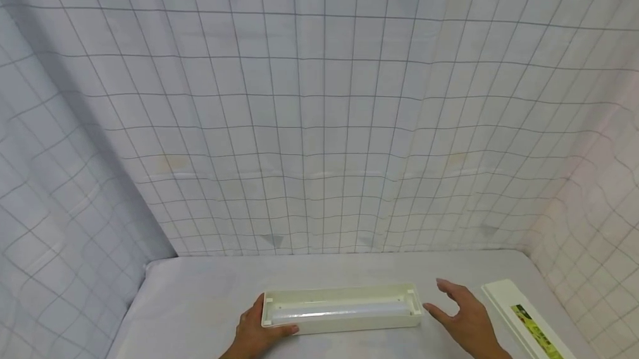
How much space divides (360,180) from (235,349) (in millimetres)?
438

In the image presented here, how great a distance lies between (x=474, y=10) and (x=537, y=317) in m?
0.70

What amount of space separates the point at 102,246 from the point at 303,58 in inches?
21.58

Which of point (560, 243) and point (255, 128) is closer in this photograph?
point (255, 128)

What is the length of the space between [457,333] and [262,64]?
0.59 meters

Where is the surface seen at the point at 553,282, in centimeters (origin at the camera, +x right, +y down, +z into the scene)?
(58.0, 28.3, 69.7)

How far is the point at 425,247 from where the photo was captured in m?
0.83

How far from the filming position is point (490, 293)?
2.235ft

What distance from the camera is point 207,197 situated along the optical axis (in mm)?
674

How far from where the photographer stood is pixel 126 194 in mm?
660

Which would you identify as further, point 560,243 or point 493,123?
point 560,243

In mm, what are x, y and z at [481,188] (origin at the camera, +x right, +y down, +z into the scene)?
(385, 22, 696)

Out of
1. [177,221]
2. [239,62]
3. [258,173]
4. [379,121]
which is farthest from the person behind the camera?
[177,221]

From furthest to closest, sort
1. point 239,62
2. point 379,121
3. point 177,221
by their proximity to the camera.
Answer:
1. point 177,221
2. point 379,121
3. point 239,62

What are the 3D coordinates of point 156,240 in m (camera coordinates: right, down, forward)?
(-0.396, 0.165, 0.759)

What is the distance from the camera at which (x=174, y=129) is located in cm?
57.3

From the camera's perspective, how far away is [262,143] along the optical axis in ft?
1.95

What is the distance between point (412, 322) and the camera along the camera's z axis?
64.3cm

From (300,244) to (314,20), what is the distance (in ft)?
1.83

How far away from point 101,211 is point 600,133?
1.00 meters

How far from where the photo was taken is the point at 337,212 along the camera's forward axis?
0.72m

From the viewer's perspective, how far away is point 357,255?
0.81 metres

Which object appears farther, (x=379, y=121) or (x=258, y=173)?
(x=258, y=173)
